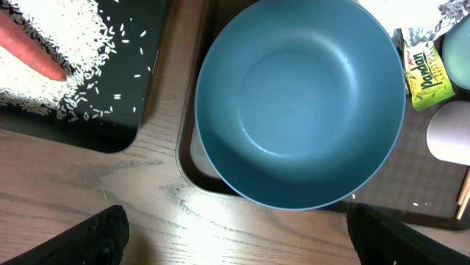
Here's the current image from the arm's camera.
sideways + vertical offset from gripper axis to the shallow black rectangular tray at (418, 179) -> 9.2 inches right, 4.5 inches down.
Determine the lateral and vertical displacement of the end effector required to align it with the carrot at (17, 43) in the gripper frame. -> 7.6 inches left, 2.0 inches up.
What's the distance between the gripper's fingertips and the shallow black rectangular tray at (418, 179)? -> 12.4 inches.
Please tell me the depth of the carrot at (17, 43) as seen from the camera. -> 8.2 inches.
